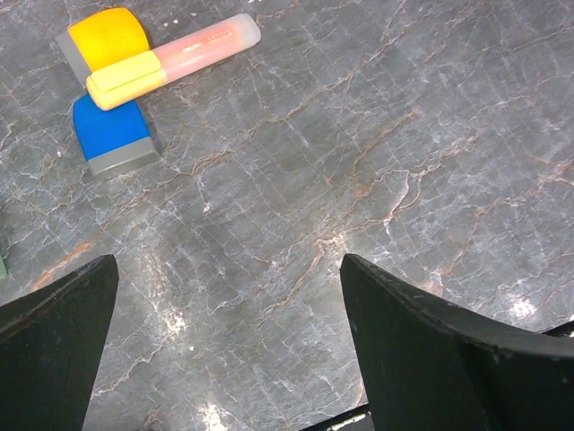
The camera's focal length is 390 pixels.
If I pad the canvas so the yellow block seen at (x=109, y=34) ends up centred, which side needs no padding, right or left?
Answer:
right
When listing objects in order starting from the image's right edge, does the yellow block seen at (x=109, y=34) come after or before the gripper?
Answer:
after
If the gripper is at the image centre, which way, right or left, must it move in the image to reach the pink highlighter seen at (x=188, y=49)?
Answer:
left
Placing a thin print of this photo face down on a lightbox and looking down through the paper, which side would the pink highlighter seen at (x=188, y=49) appear on: left or right?
Answer:
right
